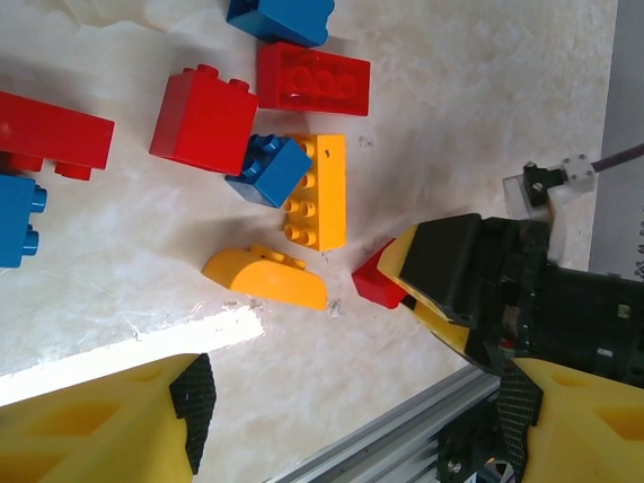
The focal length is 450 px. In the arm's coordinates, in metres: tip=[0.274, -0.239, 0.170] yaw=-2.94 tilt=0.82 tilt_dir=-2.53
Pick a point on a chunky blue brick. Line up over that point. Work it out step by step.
Chunky blue brick: at (282, 2)
Going straight down, the gripper lands at: (121, 250)
Gap right in the image ~ 0.067 m
Gap up in the image ~ 0.114 m
Image right, in the arm's axes = (cos(yaw), sin(yaw)) = (cos(-2.94), sin(-2.94)) = (-0.980, -0.200)
Image up, in the arm's axes = (-sin(yaw), cos(yaw)) = (0.200, -0.980)
Move = gap right * image right + gap up * image up = 0.067 * (-0.980, -0.200) + 0.114 * (0.200, -0.980) = (-0.043, -0.125) m
Goal = tip + move = (0.274, -0.239) + (-0.043, -0.125) = (0.231, -0.364) m
Length of the move = sqrt((-0.043)**2 + (-0.125)**2) = 0.132 m
Lined up already (within 0.02 m)? 0.132 >= 0.02, so no
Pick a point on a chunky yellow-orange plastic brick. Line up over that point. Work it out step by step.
Chunky yellow-orange plastic brick: at (317, 203)
Going straight down, the gripper lands at: (121, 250)
Gap right in the image ~ 0.089 m
Gap up in the image ~ 0.016 m
Image right, in the arm's axes = (cos(yaw), sin(yaw)) = (cos(-2.94), sin(-2.94)) = (-0.980, -0.200)
Image up, in the arm's axes = (-sin(yaw), cos(yaw)) = (0.200, -0.980)
Move = gap right * image right + gap up * image up = 0.089 * (-0.980, -0.200) + 0.016 * (0.200, -0.980) = (-0.084, -0.033) m
Goal = tip + move = (0.274, -0.239) + (-0.084, -0.033) = (0.190, -0.272) m
Length of the move = sqrt((-0.084)**2 + (-0.033)**2) = 0.090 m
Lined up already (within 0.02 m)? 0.090 >= 0.02, so no
